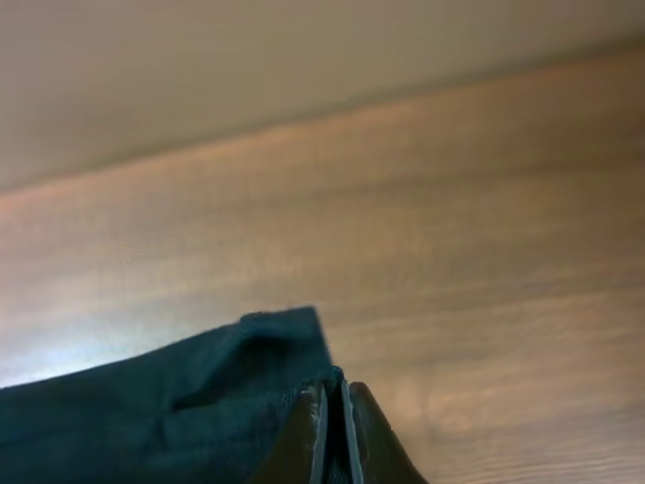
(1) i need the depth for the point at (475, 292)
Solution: Around 361 mm.
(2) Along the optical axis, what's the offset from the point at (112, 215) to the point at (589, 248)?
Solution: Around -130 mm.
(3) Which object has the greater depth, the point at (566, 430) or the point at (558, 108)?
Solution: The point at (558, 108).
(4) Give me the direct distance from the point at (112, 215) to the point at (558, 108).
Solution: Around 483 mm.
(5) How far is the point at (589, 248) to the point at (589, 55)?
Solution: Around 227 mm.
